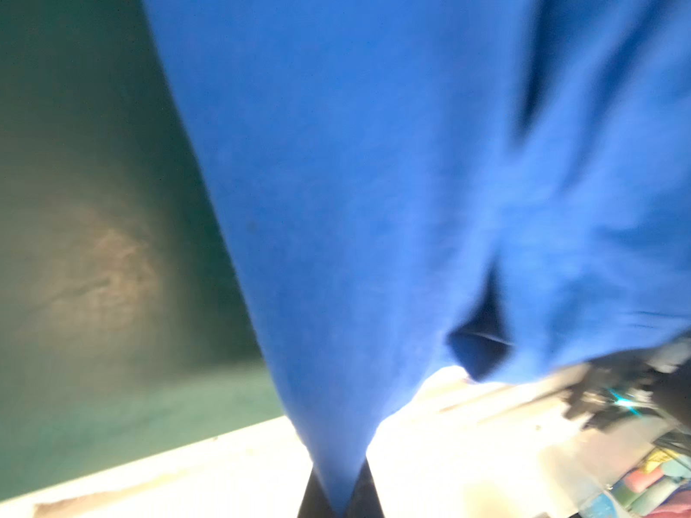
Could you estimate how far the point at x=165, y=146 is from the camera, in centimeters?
about 6.6 cm
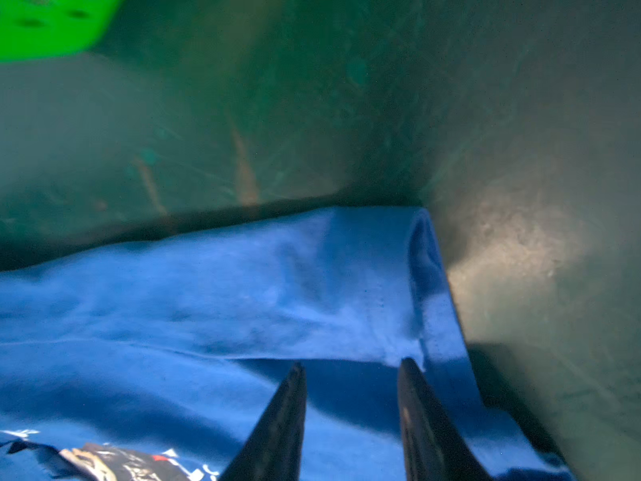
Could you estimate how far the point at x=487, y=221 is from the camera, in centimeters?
about 9.1 cm
